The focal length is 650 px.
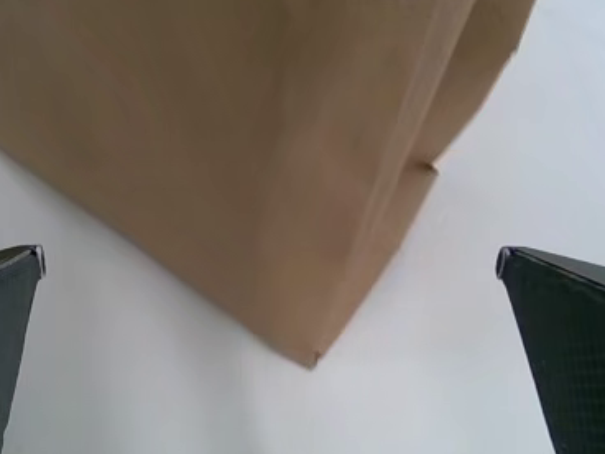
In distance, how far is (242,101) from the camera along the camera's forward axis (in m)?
0.178

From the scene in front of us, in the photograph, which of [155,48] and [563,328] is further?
[155,48]

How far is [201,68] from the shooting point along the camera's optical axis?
0.592ft

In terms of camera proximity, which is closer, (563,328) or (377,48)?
(563,328)

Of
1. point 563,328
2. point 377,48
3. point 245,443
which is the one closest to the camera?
point 563,328

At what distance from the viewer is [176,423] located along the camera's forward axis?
218 millimetres

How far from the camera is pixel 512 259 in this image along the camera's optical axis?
104 mm

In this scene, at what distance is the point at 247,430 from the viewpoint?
0.724 ft

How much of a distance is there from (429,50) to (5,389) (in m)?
0.120

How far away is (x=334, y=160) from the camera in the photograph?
0.583 ft

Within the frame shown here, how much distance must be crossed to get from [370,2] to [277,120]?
1.66 inches

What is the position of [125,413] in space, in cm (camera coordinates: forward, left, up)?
(21.8, 6.0, -6.4)

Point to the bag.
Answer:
(209,88)

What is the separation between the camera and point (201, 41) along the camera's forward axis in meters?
0.176

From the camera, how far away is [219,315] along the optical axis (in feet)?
0.790

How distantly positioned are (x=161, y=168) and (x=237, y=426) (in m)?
0.091

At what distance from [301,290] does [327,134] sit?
6.1cm

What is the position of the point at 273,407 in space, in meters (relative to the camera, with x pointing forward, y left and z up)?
(0.226, 0.010, -0.062)
